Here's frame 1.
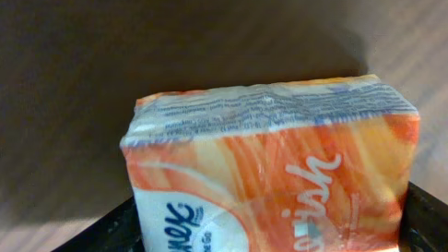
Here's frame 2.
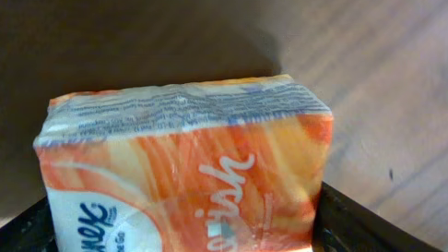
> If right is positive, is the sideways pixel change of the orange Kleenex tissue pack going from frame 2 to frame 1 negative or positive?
positive
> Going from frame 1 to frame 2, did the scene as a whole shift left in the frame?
yes
